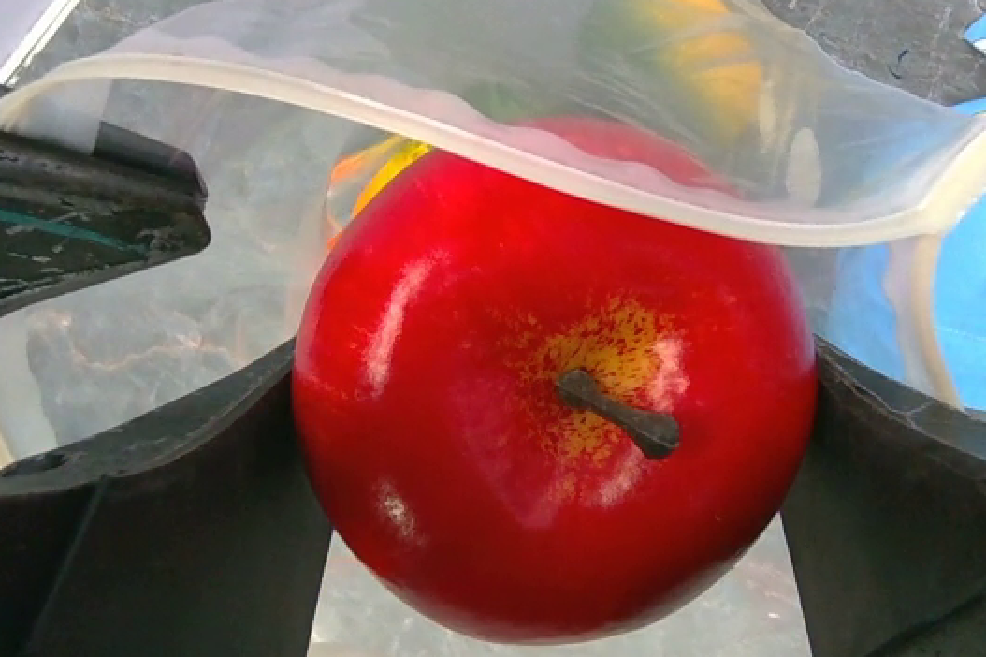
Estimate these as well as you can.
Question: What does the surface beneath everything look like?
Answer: Grey, marbled and stone-like

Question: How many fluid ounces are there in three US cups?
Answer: Three US cups hold 24 US fluid ounces.

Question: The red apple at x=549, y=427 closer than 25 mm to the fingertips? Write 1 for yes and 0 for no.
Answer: 0

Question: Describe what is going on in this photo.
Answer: A dark two-fingered gripper holds a shiny red apple with a brown stem, right at the opening of a clear plastic bag with a whitish rim. Something yellow and orange shows through the plastic behind it, and there is a bright blue area at the right. The surface underneath is grey and marbled.

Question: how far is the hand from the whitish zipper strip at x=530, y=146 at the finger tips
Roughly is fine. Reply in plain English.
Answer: 59 mm from the fingertips.

